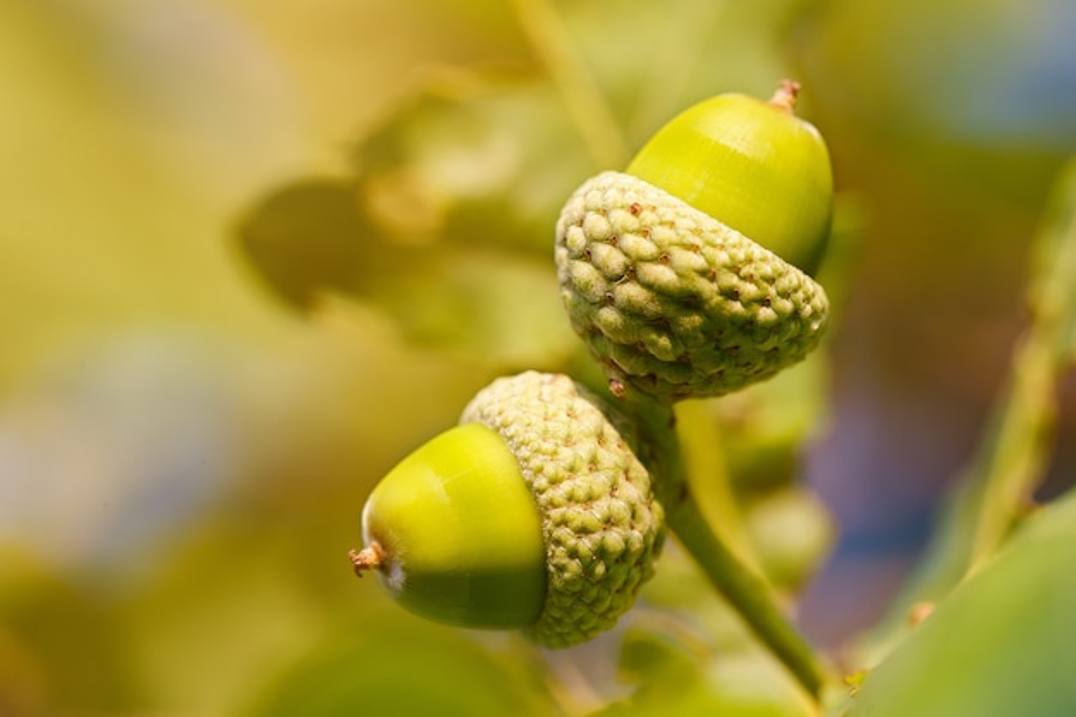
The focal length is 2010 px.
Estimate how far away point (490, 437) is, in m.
0.14
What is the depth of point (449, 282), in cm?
18.8
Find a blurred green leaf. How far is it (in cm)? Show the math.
Position in the image: (439, 222)
Edges: (253, 263), (583, 171)
Span in the image = √((583 - 253)² + (263 - 171)²) = 343 px
Actual span ≈ 3.2 cm
Distance from the camera = focal length × actual span / span in the image = 2010 × 3.2 / 343 = 18.8 cm
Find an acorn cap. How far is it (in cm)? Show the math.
Position in the image: (578, 499)
Edges: (533, 372), (612, 623)
Span in the image = √((612 - 533)² + (623 - 372)²) = 263 px
Actual span ≈ 1.9 cm
Distance from the camera = focal length × actual span / span in the image = 2010 × 1.9 / 263 = 14.5 cm
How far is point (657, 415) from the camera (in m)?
0.15
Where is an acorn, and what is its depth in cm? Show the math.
Position in the image: (703, 250)
Edges: (617, 394), (796, 85)
Span in the image = √((796 - 617)² + (394 - 85)²) = 357 px
Actual span ≈ 2.5 cm
Distance from the camera = focal length × actual span / span in the image = 2010 × 2.5 / 357 = 14.1 cm
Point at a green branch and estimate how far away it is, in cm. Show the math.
Position in the image: (722, 556)
Edges: (633, 401), (815, 697)
Span in the image = √((815 - 633)² + (697 - 401)²) = 347 px
Actual span ≈ 2.6 cm
Distance from the camera = focal length × actual span / span in the image = 2010 × 2.6 / 347 = 15.1 cm
